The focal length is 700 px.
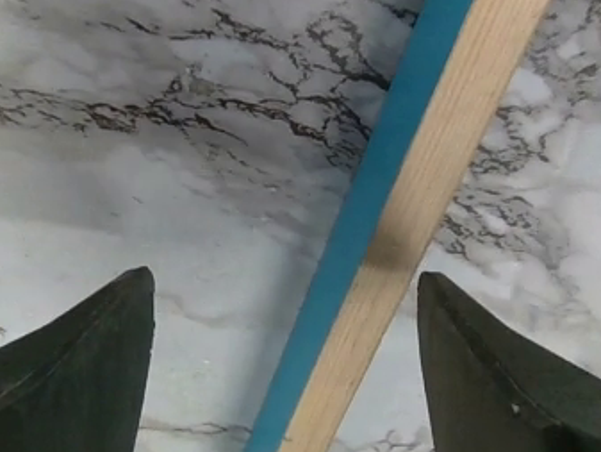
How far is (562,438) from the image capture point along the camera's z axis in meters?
0.06

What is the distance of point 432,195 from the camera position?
149 mm

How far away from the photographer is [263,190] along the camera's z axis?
0.531 feet

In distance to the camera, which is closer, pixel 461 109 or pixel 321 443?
pixel 461 109

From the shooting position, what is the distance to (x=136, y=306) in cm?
13.2

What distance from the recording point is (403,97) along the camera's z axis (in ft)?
0.48

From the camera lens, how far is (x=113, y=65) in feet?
0.45

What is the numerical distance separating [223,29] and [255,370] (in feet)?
0.33

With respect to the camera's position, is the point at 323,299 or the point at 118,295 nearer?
the point at 118,295

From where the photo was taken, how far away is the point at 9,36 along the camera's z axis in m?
0.13

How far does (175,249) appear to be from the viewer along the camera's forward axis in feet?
0.55

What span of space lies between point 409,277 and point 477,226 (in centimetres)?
3.0

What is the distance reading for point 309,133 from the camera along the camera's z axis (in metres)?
0.15

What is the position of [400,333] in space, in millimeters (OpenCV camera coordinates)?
(28, 30, 198)

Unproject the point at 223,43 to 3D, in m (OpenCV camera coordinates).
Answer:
(-0.015, -0.037, 0.139)

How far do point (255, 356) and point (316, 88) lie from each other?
3.19 inches

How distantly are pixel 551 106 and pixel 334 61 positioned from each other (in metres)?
0.05

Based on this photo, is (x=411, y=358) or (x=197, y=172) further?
(x=411, y=358)

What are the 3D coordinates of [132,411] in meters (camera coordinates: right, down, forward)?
(-0.031, 0.034, 0.130)

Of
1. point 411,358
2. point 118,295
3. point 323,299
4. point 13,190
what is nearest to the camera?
point 118,295

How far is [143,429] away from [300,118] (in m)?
0.11

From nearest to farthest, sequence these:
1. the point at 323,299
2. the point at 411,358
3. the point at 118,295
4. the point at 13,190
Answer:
1. the point at 118,295
2. the point at 13,190
3. the point at 323,299
4. the point at 411,358

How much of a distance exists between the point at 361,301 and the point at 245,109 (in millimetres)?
52
